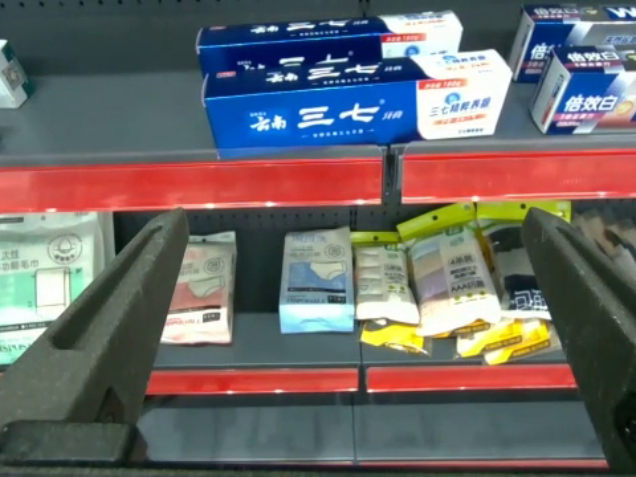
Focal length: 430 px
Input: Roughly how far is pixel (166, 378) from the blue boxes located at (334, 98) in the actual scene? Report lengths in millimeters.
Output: approximately 540 mm
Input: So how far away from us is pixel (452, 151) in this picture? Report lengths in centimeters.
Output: approximately 32.6 cm
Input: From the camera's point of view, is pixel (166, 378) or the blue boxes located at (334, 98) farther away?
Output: pixel (166, 378)
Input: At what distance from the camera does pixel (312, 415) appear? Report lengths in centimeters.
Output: approximately 94.5 cm
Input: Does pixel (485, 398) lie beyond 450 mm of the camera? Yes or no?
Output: yes
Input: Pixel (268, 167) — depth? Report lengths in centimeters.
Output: approximately 32.8 cm
